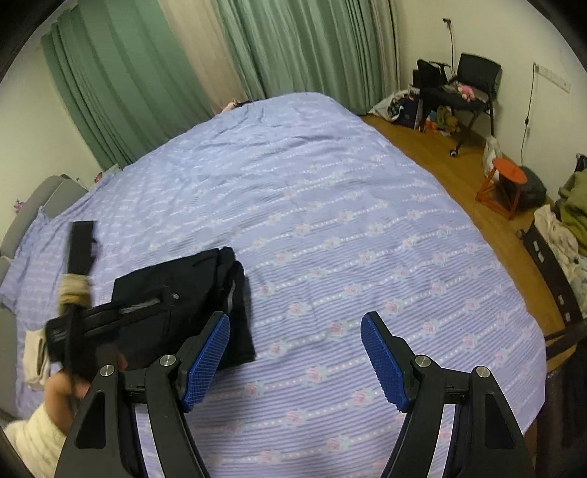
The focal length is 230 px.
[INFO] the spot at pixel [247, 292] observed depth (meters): 0.35
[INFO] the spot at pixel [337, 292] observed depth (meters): 0.32
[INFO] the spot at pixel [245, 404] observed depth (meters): 0.24
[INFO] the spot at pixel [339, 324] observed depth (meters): 0.29
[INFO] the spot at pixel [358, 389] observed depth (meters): 0.23
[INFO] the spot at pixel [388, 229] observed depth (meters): 0.38
